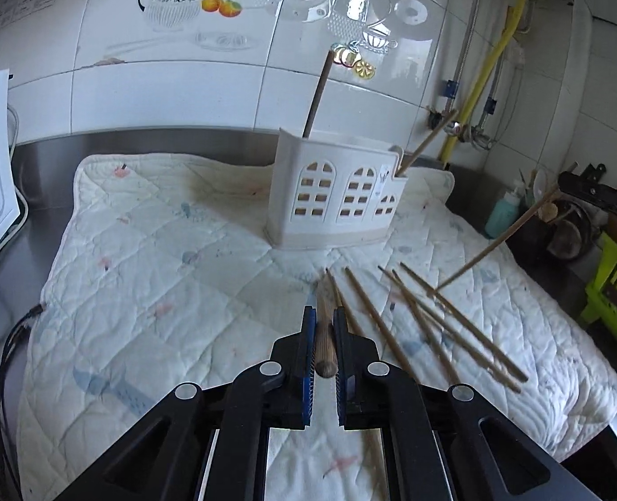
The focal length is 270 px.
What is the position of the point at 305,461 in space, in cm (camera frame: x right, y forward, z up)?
(-0.5, 14.7, -14.4)

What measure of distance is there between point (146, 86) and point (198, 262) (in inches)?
11.56

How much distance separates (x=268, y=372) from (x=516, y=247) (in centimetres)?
69.2

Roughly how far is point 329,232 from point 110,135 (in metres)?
0.377

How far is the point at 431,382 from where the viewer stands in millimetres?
216

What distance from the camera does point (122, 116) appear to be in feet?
1.060

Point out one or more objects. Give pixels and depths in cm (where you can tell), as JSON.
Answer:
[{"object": "quilted white cloth", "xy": [145, 269], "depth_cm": 26.4}, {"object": "brown wooden chopstick", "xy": [324, 345]}]

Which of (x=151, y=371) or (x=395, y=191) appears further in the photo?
(x=395, y=191)

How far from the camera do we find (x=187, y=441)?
0.048 m

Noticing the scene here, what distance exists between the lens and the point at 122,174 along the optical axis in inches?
13.48

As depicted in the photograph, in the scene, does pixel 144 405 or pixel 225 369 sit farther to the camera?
pixel 225 369

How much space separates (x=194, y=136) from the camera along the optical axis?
0.374m

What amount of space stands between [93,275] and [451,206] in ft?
2.569

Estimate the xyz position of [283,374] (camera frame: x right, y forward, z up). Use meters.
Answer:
(-0.008, 0.077, -0.037)

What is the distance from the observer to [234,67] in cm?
34.8

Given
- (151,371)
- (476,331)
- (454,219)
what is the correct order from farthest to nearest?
(454,219) > (476,331) > (151,371)

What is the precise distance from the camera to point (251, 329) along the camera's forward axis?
236 mm

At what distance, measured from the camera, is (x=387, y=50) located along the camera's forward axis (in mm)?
398
